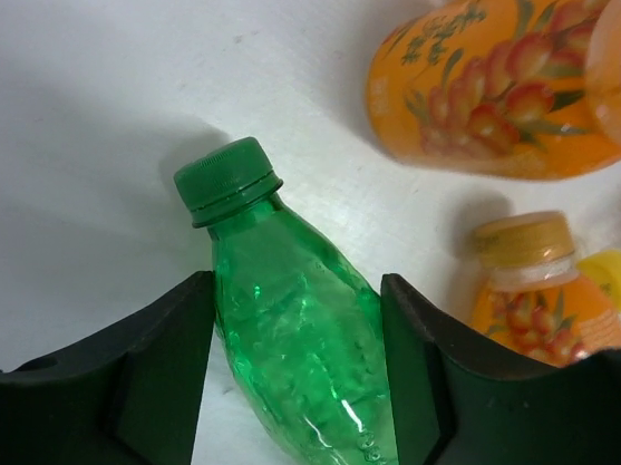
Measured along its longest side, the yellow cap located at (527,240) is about 4.1 centimetres.
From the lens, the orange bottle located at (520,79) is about 11.2 centimetres away.
